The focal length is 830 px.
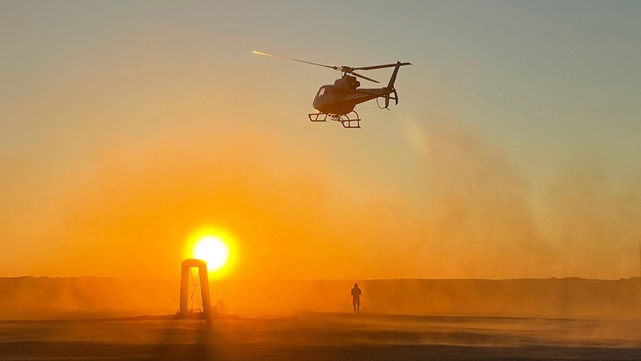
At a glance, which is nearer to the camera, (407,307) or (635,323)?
(635,323)

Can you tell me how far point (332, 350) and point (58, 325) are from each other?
59.7 ft

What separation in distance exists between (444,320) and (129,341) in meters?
21.4

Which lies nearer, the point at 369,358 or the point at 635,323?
the point at 369,358

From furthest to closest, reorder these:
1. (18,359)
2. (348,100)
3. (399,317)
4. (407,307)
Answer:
(407,307) > (399,317) > (348,100) > (18,359)

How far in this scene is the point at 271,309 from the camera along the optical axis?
6229 centimetres

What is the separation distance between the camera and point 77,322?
136 ft

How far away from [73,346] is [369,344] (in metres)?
9.99

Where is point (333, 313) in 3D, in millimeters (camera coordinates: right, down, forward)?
(869, 9041, 56210)

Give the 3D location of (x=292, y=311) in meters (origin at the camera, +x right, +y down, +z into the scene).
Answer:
(-2.09, 9.58, 60.58)

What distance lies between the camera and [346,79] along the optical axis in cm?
4066

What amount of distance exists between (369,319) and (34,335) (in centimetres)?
1948

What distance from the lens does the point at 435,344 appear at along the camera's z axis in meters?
28.1

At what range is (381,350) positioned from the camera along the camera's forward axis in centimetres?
2627

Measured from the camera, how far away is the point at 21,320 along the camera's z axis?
1764 inches

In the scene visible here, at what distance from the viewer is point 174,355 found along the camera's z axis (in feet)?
79.3

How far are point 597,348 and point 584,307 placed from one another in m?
44.1

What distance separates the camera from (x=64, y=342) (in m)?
29.2

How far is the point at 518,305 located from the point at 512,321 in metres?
34.7

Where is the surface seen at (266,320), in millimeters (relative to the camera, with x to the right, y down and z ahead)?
(-2827, 7302, 43197)

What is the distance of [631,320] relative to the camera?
44328 millimetres

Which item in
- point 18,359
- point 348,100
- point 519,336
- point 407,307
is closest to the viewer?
point 18,359

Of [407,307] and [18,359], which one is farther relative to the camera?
[407,307]
